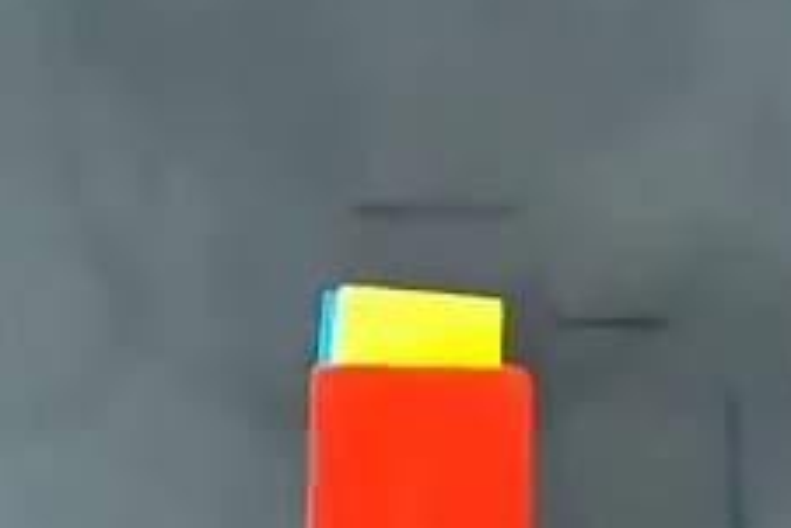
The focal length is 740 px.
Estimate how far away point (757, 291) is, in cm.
23.5
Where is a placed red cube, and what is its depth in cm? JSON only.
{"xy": [418, 452], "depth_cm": 9.9}
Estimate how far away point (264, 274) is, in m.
0.217
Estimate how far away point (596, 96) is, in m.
0.235
